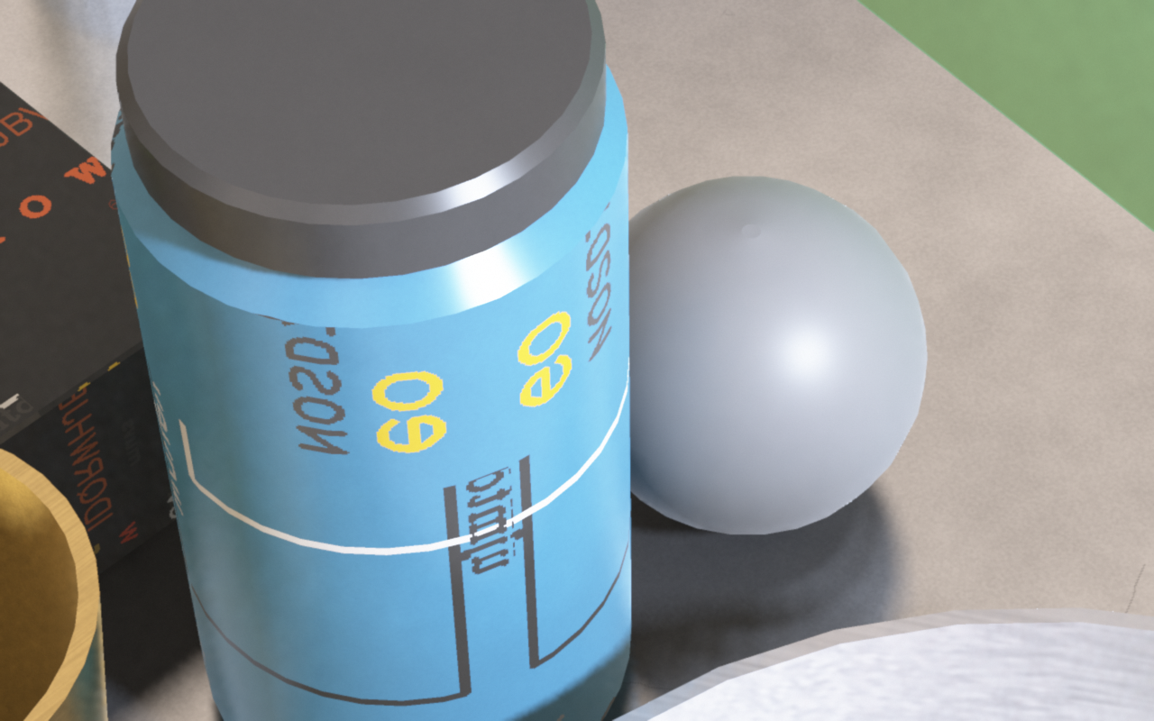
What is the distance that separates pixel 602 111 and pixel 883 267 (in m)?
0.113

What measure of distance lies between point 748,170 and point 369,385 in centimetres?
21.4

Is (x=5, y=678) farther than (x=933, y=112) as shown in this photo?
No

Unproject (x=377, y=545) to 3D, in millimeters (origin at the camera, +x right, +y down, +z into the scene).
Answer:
(-31, 29, 469)

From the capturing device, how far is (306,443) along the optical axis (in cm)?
45.2

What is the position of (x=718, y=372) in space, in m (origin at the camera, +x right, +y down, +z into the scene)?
(0.025, 0.002, 0.527)

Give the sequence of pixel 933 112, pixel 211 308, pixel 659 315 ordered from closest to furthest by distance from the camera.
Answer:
pixel 211 308 → pixel 659 315 → pixel 933 112

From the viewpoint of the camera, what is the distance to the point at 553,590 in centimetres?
49.4

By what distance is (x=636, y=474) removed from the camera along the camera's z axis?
1.788ft

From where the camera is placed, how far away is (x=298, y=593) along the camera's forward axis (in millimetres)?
483

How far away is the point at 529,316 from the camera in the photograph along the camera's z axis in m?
0.442

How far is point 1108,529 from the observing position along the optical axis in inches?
22.56

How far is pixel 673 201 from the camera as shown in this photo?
548 millimetres

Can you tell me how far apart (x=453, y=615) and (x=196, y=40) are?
10.5cm

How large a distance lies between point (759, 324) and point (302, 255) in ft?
0.407

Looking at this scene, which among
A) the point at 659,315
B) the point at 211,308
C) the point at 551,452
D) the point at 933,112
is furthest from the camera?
the point at 933,112

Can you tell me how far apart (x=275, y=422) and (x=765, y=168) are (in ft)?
0.698

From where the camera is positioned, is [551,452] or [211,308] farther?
[551,452]

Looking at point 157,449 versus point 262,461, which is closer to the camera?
point 262,461

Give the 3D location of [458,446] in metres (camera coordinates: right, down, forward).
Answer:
(-0.018, 0.013, 0.454)

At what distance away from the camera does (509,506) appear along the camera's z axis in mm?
470

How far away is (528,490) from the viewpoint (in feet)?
1.545

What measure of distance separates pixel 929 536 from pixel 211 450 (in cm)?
16.4
